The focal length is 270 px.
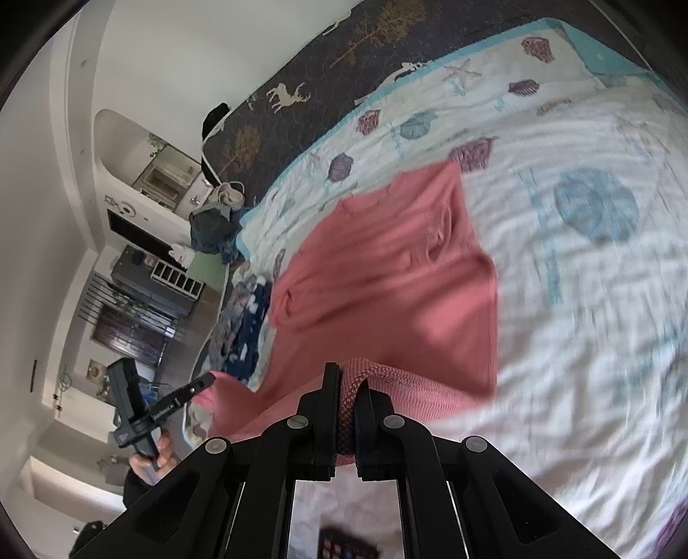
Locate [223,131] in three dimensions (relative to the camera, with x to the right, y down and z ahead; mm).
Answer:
(-652, -897, 1081)

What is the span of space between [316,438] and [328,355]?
0.256m

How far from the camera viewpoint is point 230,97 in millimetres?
1003

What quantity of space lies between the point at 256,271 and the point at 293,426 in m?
0.912

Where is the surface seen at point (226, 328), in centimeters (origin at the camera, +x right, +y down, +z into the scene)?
(-29.9, 6.8, 61.1)

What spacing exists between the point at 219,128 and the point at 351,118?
86.6 centimetres

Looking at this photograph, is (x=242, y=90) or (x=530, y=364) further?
(x=242, y=90)

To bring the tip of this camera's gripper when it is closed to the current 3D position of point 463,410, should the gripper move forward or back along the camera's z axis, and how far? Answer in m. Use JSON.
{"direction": "forward", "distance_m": 0.052}

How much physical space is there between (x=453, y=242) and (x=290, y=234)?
1.807 feet

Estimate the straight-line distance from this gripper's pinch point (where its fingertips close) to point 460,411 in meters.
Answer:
0.113

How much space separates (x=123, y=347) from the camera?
140.19 inches

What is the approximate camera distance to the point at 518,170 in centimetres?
24.7

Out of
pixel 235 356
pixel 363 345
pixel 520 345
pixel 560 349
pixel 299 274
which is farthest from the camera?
pixel 235 356

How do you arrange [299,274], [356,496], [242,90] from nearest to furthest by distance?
[356,496], [299,274], [242,90]

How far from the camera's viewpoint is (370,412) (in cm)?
8.6

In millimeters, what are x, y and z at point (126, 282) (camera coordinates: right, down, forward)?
(-3465, -286, 3095)

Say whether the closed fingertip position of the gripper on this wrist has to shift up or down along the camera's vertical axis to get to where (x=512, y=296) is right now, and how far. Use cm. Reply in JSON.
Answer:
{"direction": "up", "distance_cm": 4.0}

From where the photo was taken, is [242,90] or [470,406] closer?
[470,406]

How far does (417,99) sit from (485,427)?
714mm

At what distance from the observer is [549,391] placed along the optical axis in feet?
0.477

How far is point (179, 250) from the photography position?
2660mm

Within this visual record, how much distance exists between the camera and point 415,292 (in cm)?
27.2

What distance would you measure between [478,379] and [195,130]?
6.184 ft

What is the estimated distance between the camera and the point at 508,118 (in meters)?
0.356

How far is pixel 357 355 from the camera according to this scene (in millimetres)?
292

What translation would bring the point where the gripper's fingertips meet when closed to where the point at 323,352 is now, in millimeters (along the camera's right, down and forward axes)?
(-31, 30, 209)

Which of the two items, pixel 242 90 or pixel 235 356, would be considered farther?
pixel 242 90
